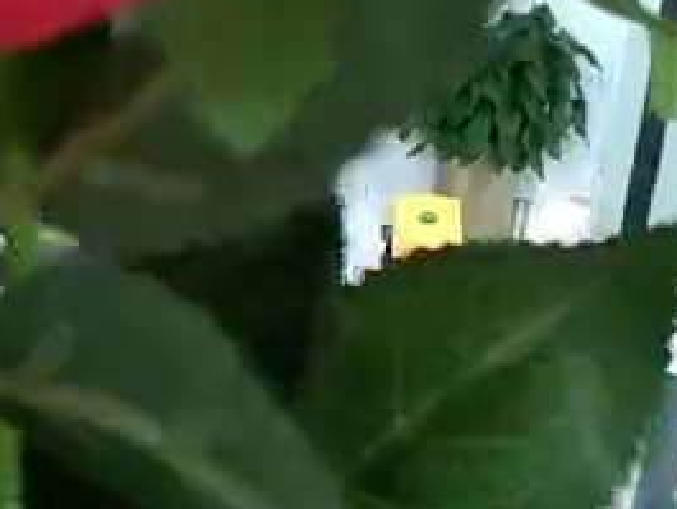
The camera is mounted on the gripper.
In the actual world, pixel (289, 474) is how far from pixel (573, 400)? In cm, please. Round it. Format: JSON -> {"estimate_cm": 4}
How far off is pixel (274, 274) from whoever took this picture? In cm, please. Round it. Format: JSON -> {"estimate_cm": 10}
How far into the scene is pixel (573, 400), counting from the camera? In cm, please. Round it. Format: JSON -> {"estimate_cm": 10}
